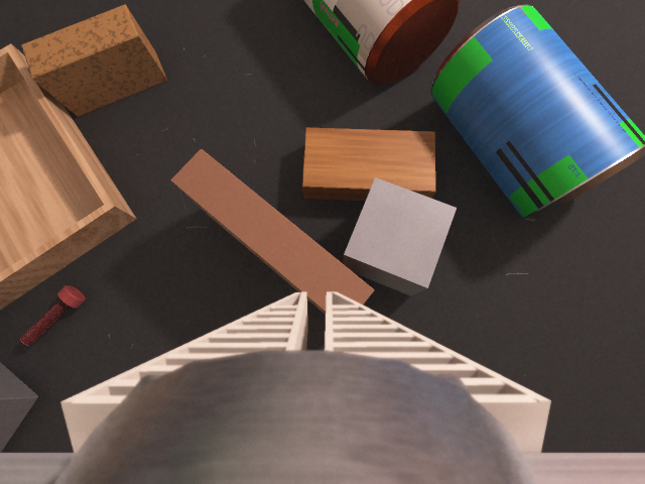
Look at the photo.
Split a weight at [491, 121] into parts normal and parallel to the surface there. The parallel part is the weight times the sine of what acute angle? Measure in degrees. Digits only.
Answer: 62
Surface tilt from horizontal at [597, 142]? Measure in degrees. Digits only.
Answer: 10
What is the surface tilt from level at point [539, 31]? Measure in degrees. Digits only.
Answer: 17
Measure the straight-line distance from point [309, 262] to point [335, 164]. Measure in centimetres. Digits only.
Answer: 9
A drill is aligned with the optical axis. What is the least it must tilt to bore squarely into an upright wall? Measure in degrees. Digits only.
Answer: 77
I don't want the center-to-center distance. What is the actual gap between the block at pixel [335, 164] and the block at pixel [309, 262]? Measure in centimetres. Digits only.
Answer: 3
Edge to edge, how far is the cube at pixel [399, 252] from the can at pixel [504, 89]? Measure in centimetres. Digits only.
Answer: 4
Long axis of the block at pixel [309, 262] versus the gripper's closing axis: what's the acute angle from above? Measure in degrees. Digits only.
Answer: 40
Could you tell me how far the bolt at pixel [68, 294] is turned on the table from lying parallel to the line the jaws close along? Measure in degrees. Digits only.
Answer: 47
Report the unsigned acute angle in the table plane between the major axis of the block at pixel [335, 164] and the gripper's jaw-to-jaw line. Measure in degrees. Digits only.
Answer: 3
